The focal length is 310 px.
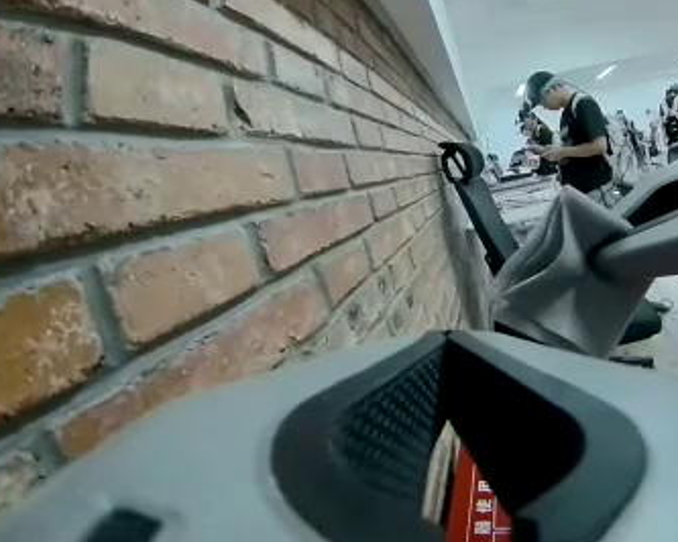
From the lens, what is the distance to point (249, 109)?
0.819ft

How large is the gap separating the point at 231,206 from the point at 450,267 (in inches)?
32.15

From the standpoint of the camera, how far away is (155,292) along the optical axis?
0.589ft

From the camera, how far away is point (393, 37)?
28.31 inches

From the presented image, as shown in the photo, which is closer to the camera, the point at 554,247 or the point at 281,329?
the point at 554,247

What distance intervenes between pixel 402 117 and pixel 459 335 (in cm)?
72.9

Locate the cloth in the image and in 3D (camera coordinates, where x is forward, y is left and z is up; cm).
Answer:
(556, 269), at (16.1, -13.2, -0.6)

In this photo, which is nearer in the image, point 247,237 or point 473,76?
point 247,237

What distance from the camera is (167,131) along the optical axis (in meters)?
0.185

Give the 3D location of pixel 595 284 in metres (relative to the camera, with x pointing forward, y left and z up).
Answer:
(0.158, -0.162, -0.018)

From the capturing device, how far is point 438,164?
1055 millimetres

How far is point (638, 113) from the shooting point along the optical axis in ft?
9.089

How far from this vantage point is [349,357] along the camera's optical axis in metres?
0.102

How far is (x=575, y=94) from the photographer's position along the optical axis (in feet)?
3.501

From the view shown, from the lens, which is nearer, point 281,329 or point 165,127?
point 165,127

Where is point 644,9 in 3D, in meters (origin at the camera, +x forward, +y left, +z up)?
(1.629, -3.671, 3.137)

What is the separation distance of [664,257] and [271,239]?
0.936 ft

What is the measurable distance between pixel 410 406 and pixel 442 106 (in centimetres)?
179.1
